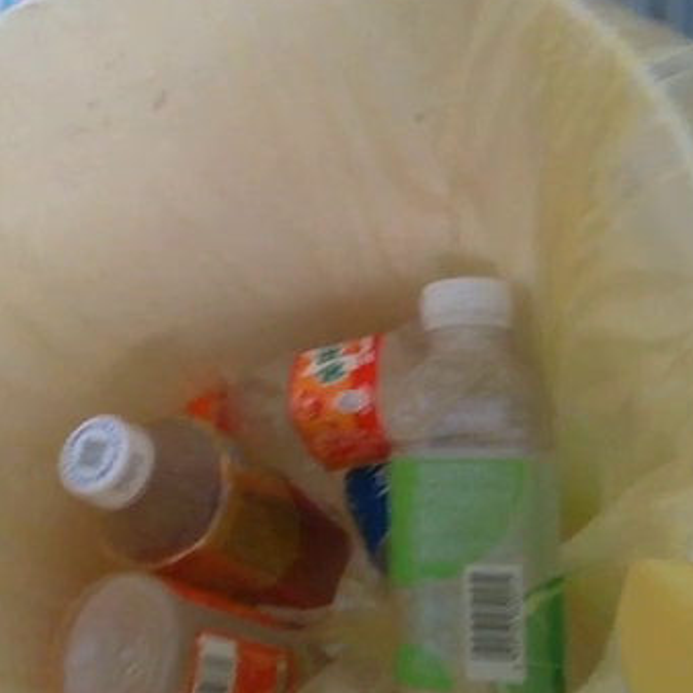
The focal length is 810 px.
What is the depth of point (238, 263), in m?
0.350
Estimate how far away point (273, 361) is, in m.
0.393
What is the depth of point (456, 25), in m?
0.218
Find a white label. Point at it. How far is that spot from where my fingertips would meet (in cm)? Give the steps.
Where the fingertips would meet: pixel (263, 606), depth ≈ 9.3 cm
White label: pixel (495, 587), depth ≈ 25.3 cm
Ahead = object depth - fingertip depth = 25.3 - 9.3 = 16.0 cm
Right of the fingertips ≈ 7.6 cm
Down from the fingertips ≈ 5.5 cm
Total distance = √(ahead² + right² + down²) = √(16.0² + 7.6² + 5.5²) = 18.5 cm
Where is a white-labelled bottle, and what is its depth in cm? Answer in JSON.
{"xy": [167, 663], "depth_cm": 27.7}
